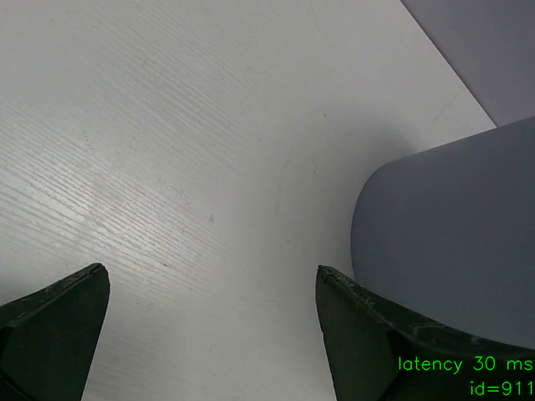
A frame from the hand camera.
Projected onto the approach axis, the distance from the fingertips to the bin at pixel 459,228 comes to 3.9 in.
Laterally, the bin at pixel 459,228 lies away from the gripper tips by 7.2 in right.
